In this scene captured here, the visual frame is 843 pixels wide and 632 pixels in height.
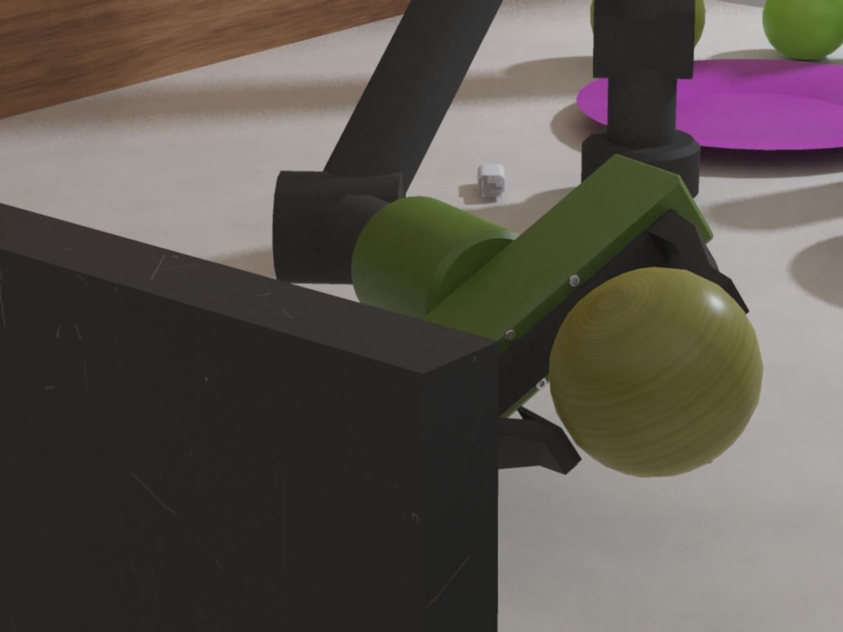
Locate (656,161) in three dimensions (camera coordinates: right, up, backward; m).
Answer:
(0.133, 0.088, -1.341)

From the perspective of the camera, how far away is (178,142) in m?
1.504

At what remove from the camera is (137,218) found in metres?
1.351

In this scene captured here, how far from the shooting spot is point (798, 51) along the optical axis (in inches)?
66.13

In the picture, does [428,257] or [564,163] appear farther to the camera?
[564,163]

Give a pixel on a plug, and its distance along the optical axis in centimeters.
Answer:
[491, 180], 137.5 centimeters

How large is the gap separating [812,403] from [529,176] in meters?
0.388

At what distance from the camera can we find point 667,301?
83.4cm

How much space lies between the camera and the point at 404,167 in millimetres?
1097

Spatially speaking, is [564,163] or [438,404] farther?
[564,163]

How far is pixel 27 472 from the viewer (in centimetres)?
46.8

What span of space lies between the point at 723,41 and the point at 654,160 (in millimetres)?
443

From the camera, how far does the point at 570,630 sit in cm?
86.5

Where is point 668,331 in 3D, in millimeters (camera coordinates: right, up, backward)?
(86, -6, -826)

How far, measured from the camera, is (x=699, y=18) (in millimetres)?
1649

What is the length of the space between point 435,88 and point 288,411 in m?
0.704

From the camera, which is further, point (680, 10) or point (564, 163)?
point (564, 163)

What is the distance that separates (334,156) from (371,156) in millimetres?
20
